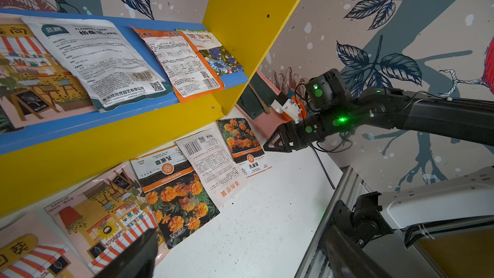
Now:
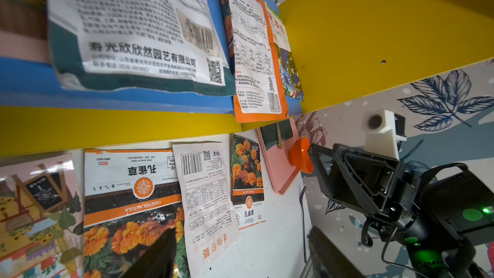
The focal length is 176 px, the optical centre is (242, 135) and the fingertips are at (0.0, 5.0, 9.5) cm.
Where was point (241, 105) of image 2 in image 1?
[181, 94]
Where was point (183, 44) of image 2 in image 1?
[134, 83]
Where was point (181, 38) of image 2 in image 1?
[132, 82]
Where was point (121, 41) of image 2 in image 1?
[110, 94]
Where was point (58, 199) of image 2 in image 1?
[127, 184]
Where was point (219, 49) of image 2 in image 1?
[156, 76]
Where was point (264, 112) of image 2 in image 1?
[202, 91]
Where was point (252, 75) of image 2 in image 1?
[186, 76]
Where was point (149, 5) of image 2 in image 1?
[115, 78]
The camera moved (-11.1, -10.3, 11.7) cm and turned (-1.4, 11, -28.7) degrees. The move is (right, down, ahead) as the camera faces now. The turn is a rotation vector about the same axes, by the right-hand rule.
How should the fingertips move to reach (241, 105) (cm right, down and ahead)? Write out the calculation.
In image 1: (181, 94)
Lens distortion: small
Without the rotation = (181, 94) rotated by (1.4, -11, 28.7) degrees = (173, 51)
Disparity in x = 173 − 241 = -68 px
Pixels from centre = 173 − 242 = -69 px
Depth = (focal length × move right − pixels from centre × move ahead) / disparity = (176 × (-11.1) − (-69) × 11.7) / (-68) = (-1953.6 − (-807.3)) / (-68) = -1146.3 / (-68) = 16.9 cm
Right of the camera ≈ -0.1 cm
Down from the camera ≈ -2.6 cm
Offset = (right, down, depth) − fingertips = (-0.1, -2.6, 16.9) − (0.0, 5.0, 9.5) = (-0.1, -7.6, 7.4) cm
Between the fingers? no
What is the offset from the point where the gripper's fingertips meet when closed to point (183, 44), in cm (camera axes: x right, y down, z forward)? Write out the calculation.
In image 1: (134, 83)
Lens distortion: small, but non-square pixels can throw off triangulation
Estimated depth ≈ 10.8 cm
Right of the camera ≈ -3.6 cm
Down from the camera ≈ -5.2 cm
Offset = (right, down, depth) − fingertips = (-3.6, -5.2, 10.8) − (0.0, 5.0, 9.5) = (-3.6, -10.2, 1.3) cm
Between the fingers? no
